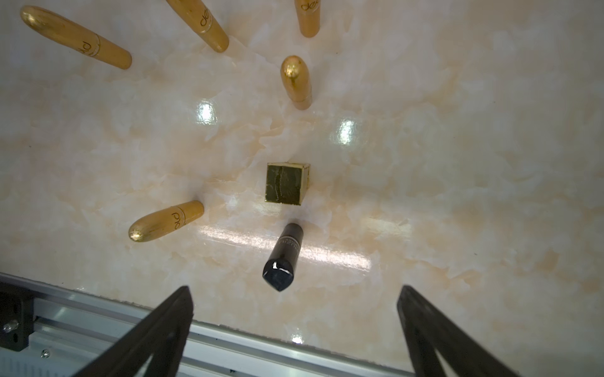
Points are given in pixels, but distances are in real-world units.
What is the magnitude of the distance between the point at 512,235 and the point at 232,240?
0.258 metres

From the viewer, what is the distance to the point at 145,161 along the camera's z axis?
0.222 meters

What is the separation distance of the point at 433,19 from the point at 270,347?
0.327 metres

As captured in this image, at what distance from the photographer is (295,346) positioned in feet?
0.712

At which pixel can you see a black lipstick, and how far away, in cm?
[284, 254], 14.5 cm

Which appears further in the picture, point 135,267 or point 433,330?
point 135,267

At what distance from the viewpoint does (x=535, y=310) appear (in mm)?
187

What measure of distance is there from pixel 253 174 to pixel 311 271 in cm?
10.6

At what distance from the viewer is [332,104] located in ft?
0.639

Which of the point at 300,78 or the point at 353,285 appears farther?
the point at 353,285

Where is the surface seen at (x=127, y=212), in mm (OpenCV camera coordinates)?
(-181, 33, 229)

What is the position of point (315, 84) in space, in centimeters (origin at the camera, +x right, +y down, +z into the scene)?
(1.9, -8.3, 19.5)

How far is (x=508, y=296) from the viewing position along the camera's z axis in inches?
7.43

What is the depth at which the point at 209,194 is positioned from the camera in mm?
216

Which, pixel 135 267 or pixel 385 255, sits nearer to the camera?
pixel 385 255

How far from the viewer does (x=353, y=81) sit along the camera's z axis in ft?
0.627

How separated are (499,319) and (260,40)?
1.064 ft

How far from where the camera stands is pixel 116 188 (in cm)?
22.8
